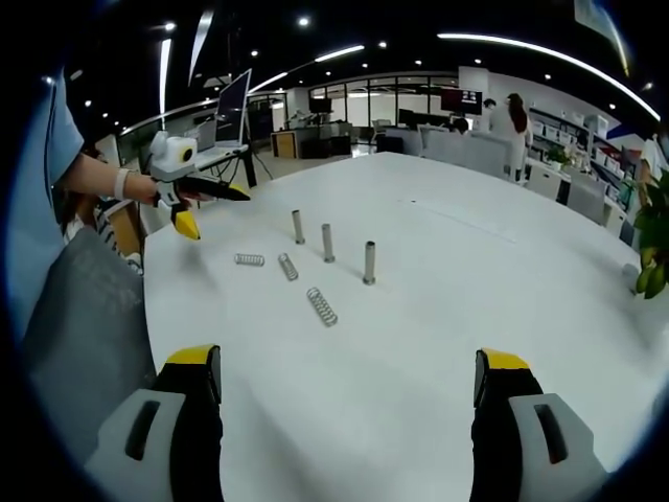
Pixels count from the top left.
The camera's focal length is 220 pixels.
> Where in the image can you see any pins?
column 326, row 243
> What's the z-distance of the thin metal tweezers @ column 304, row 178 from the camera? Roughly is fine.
I can't spot any thin metal tweezers.
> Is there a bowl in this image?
no
